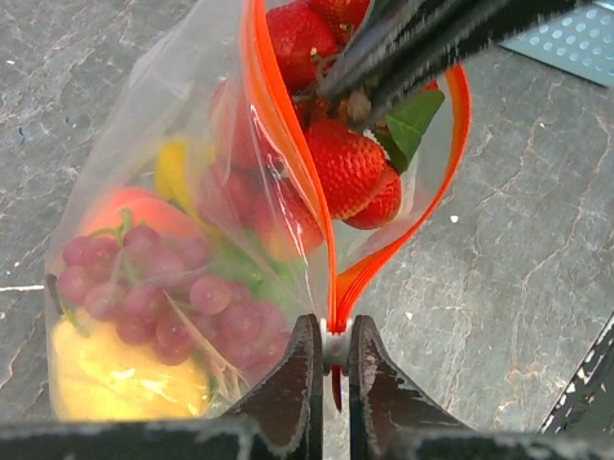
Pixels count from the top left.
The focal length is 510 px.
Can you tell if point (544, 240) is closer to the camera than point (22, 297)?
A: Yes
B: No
B
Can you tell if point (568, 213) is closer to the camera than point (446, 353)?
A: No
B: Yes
A
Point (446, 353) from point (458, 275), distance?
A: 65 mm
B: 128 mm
A
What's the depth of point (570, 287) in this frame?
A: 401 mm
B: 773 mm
A
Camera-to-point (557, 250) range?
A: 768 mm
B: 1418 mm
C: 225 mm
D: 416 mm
D
